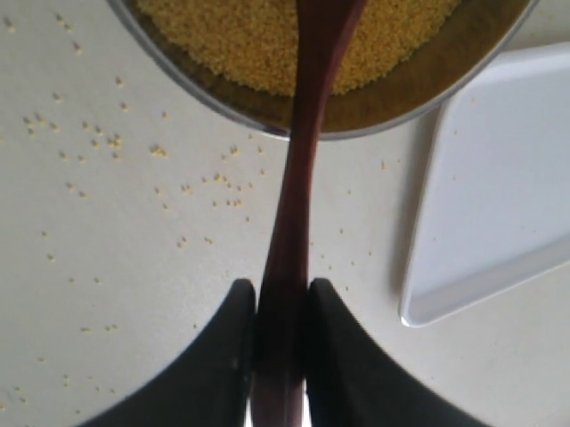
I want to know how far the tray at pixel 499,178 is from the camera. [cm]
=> 28.9 cm.
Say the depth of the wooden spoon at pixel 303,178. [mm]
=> 105 mm.
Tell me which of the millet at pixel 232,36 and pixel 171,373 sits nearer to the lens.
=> Pixel 171,373.
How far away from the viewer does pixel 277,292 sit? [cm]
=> 10.4 cm.
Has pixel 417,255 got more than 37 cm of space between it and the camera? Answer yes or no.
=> No.
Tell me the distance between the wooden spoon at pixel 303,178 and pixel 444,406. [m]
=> 0.056 m.
